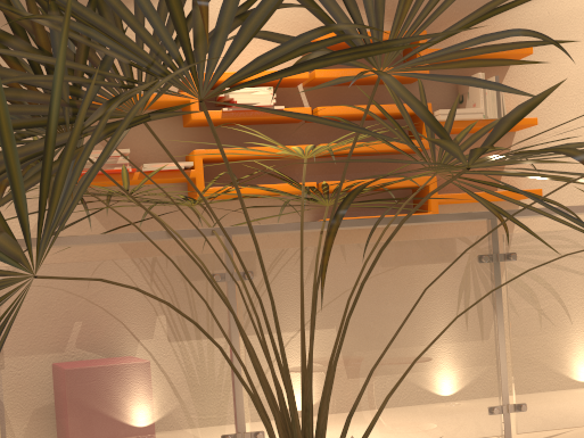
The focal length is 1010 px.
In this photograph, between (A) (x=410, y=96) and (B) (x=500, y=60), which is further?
(B) (x=500, y=60)

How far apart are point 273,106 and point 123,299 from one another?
5.63ft

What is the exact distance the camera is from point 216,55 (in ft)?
6.52

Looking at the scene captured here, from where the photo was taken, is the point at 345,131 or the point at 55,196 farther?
the point at 345,131

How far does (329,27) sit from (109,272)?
1.70m

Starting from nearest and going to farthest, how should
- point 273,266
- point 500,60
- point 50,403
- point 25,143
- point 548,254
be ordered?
point 25,143 → point 500,60 → point 50,403 → point 273,266 → point 548,254

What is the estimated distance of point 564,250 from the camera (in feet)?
12.6

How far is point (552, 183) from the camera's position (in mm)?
5453

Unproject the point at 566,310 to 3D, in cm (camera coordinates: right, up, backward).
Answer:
(102, -34, -382)

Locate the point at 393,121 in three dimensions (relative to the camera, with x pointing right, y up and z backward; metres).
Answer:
(0.35, 0.33, -3.55)

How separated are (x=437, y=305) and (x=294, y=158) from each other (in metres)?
1.56

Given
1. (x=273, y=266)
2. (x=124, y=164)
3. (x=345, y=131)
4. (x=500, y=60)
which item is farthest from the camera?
(x=345, y=131)

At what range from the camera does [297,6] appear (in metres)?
2.28

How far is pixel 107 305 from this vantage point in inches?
131

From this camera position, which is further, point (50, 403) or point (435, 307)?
point (435, 307)

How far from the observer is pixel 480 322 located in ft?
12.2

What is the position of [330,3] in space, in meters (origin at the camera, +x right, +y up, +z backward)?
(0.08, 0.47, -2.27)

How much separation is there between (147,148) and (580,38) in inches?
94.7

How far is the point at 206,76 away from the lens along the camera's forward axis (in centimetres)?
206

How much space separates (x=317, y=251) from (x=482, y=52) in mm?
921

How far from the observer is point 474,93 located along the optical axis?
5152mm

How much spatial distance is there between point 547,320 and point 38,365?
1.86 m

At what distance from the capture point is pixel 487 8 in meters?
2.54
